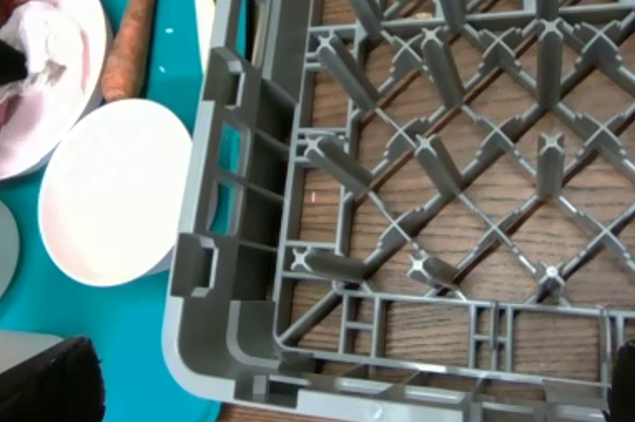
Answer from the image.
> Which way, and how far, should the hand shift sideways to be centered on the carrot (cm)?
16.6 to the left
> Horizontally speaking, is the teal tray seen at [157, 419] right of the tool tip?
no
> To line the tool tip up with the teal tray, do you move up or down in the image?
down
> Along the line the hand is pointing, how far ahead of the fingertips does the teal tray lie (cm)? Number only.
17.2
